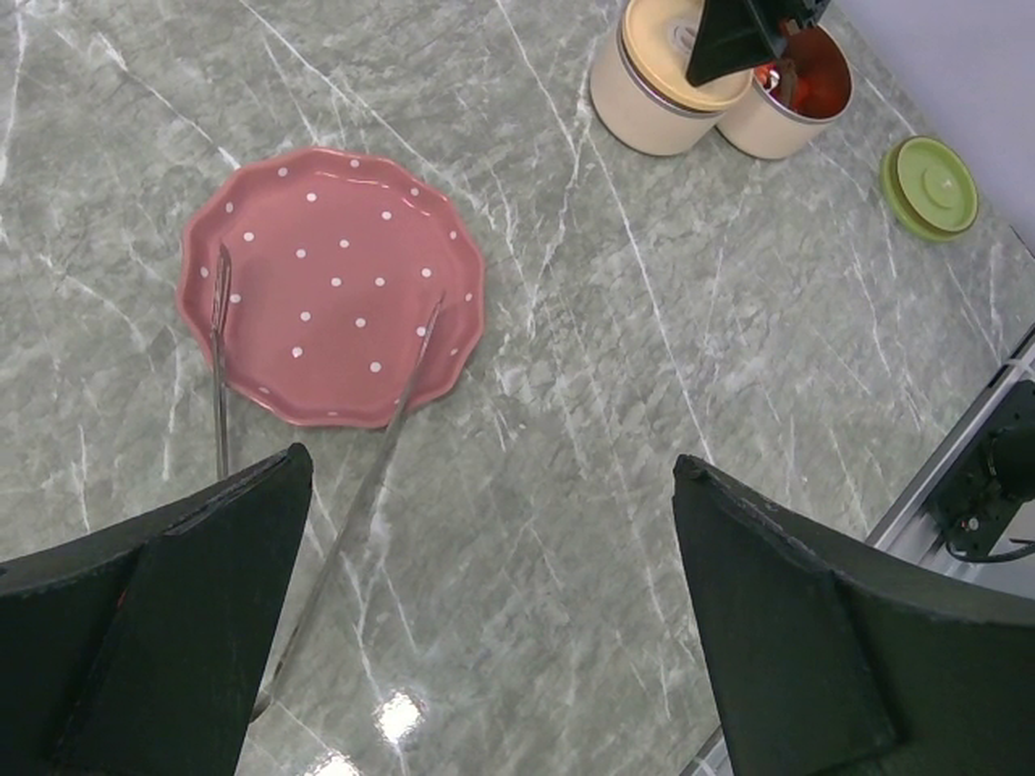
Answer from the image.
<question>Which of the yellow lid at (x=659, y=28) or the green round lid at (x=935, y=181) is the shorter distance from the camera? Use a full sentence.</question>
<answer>From the camera's viewpoint, the closer of the yellow lid at (x=659, y=28) and the green round lid at (x=935, y=181) is the yellow lid.</answer>
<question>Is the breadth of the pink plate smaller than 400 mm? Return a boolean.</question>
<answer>true</answer>
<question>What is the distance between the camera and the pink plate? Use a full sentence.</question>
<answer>As far as I can tell, the pink plate is 435 mm from the camera.</answer>
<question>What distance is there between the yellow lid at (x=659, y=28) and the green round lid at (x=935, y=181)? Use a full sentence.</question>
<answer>A straight line from the yellow lid at (x=659, y=28) to the green round lid at (x=935, y=181) would be 351 mm long.</answer>
